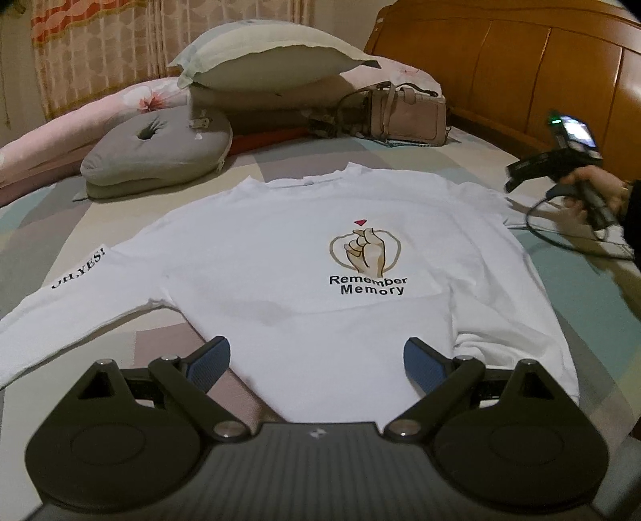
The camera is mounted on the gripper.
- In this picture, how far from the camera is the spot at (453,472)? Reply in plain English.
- It's roughly 0.043 m from the lens.
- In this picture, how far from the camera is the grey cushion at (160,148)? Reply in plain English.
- It's roughly 0.455 m from the lens.
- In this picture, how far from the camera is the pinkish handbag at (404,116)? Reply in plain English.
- It's roughly 0.652 m from the lens.
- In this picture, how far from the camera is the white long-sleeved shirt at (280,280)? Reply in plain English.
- It's roughly 0.285 m from the lens.
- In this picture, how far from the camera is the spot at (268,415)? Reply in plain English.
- It's roughly 0.182 m from the lens.
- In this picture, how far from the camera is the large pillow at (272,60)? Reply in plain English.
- It's roughly 0.495 m from the lens.
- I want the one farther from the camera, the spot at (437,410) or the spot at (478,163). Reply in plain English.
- The spot at (478,163), it's more distant.
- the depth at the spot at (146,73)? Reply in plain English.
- I'd say 1.605 m.
